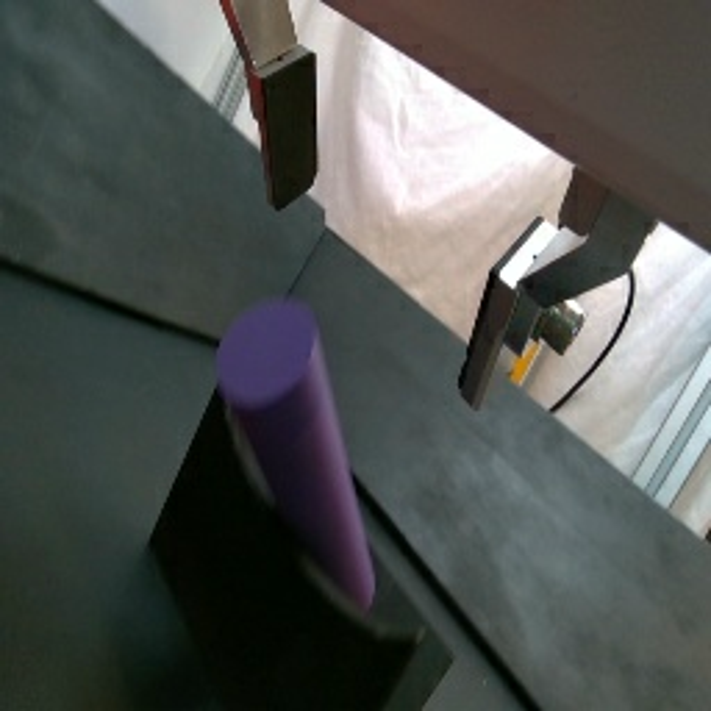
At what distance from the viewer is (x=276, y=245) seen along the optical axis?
1.814 ft

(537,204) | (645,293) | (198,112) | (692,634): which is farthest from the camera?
(537,204)

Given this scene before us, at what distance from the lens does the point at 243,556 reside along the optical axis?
0.177m

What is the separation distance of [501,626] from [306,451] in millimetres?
270

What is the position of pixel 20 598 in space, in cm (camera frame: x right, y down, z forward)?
(-11.6, 6.4, 15.3)

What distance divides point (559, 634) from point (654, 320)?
0.323 metres

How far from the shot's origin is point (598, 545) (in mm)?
372

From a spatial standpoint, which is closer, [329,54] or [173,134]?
[173,134]

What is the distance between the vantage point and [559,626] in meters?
0.336

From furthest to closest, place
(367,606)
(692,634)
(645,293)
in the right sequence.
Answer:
1. (645,293)
2. (692,634)
3. (367,606)

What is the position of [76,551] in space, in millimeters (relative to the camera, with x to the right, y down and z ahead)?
(-114, 61, 181)

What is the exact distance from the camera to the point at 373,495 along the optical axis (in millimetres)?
400

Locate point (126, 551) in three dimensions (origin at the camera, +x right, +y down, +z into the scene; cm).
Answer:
(-10.1, 6.6, 19.7)

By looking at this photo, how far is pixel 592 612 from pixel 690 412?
8.60 inches

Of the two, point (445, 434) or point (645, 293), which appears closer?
point (445, 434)

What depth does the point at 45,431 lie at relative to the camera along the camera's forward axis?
220 mm

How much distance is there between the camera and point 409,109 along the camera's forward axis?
27.93 inches

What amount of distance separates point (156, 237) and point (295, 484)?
325 millimetres

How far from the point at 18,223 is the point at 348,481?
0.968 feet

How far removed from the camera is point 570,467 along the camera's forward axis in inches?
16.40

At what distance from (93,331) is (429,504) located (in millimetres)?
298

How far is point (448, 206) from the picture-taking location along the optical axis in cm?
63.9

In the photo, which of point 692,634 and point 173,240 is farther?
point 173,240
